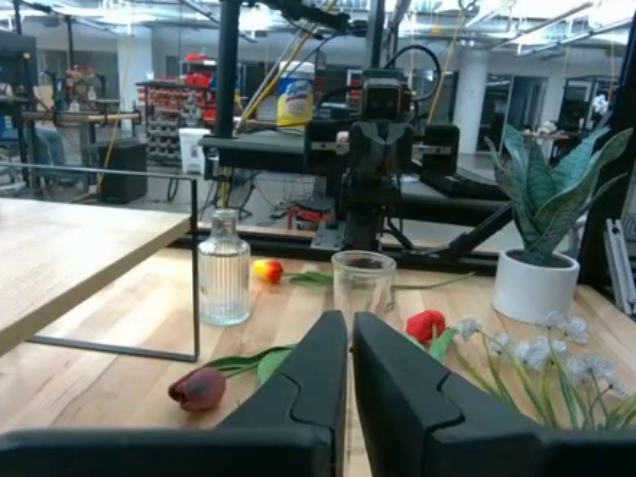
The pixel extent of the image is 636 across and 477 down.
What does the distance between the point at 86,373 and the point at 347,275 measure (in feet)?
0.892

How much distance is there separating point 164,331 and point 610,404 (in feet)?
1.456

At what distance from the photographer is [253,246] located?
0.786 m

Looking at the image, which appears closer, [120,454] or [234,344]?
[120,454]

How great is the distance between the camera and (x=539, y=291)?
1.903 feet

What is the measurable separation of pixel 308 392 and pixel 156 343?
45.0cm

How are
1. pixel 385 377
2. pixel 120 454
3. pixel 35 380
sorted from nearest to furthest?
pixel 120 454, pixel 385 377, pixel 35 380

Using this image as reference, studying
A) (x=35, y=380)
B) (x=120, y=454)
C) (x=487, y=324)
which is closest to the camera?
(x=120, y=454)

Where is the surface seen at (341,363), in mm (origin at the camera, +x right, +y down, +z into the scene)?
(4, 21, 77)

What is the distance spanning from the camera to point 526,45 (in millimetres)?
3494

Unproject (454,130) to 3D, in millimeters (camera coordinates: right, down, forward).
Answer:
(165, -130, 573)

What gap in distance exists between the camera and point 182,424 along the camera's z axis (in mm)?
356

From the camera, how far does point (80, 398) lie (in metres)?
0.374

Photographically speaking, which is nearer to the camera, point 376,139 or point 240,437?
point 240,437

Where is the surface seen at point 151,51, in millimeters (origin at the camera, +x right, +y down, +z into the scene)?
(-1364, -1525, 3807)

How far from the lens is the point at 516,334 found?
552 mm

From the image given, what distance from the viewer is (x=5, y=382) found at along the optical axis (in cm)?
38.6

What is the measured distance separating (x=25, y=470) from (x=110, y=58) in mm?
4390

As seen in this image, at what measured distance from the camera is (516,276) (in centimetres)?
59.3

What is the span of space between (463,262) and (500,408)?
72.3 centimetres

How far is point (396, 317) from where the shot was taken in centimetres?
57.9

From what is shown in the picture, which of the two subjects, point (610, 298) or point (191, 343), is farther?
point (610, 298)

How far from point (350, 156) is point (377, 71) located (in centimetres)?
11.2
